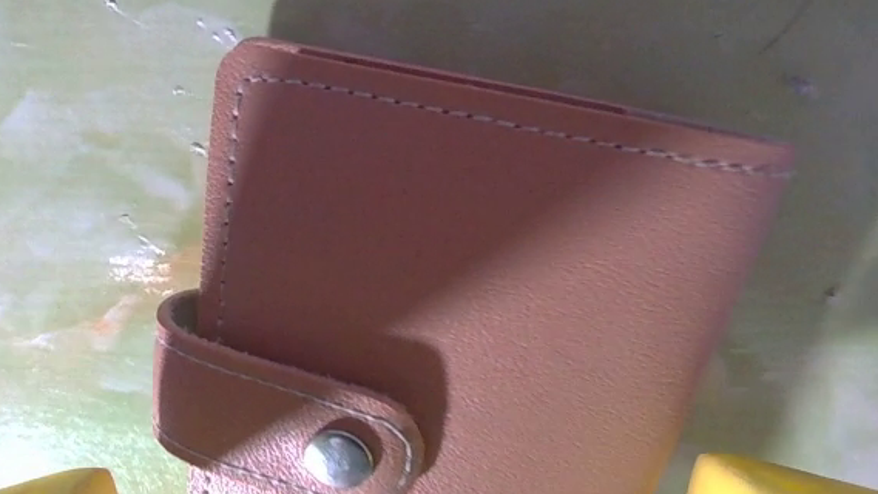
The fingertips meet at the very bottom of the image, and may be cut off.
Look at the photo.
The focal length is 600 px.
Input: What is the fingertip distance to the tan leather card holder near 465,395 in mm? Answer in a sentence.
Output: The gap from the gripper tips to the tan leather card holder near 465,395 is around 23 mm.
